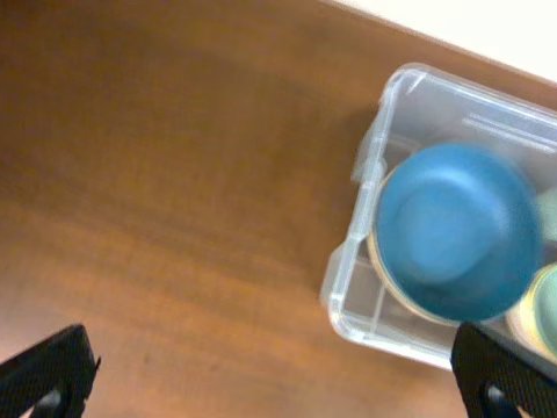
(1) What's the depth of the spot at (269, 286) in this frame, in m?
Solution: Approx. 0.46 meters
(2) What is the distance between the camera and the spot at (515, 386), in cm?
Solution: Approx. 7 centimeters
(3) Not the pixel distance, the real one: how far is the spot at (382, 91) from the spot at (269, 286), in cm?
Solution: Approx. 31 centimeters
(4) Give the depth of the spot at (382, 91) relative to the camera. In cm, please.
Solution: Approx. 53 centimeters
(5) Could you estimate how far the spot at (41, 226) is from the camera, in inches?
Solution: Approx. 17 inches
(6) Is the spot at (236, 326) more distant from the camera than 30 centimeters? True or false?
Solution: True
